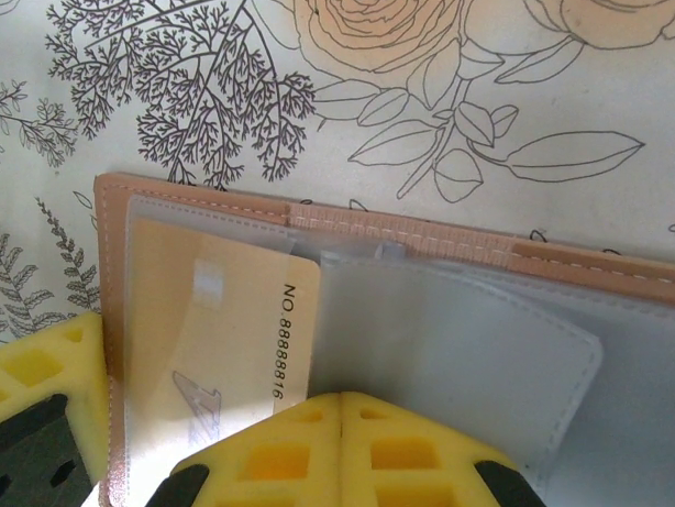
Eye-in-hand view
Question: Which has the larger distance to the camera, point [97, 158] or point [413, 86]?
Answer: Point [97, 158]

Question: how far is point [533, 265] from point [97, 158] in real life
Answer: 0.110 metres

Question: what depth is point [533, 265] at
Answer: 0.077 metres

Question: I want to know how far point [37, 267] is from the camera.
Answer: 0.130 metres

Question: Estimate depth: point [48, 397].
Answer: 0.088 metres

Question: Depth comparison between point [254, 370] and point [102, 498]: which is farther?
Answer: Point [102, 498]

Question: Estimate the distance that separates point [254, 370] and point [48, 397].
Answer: 0.042 metres

